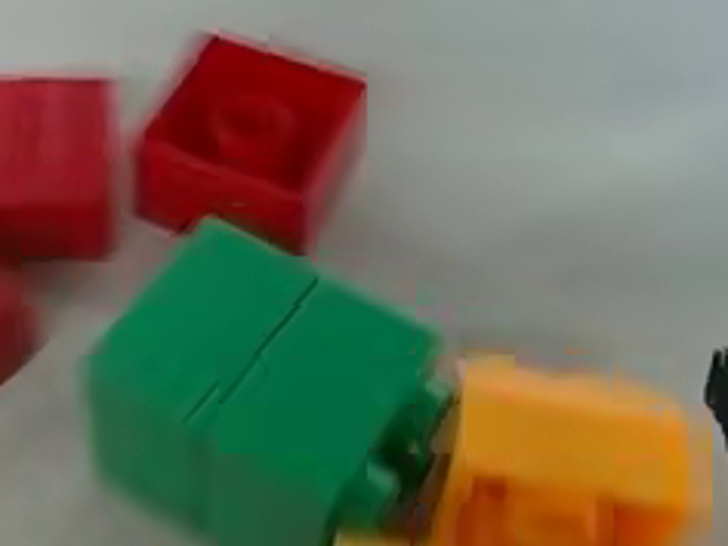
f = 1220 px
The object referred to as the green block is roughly 0.04 m long.
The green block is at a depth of 0.16 m.
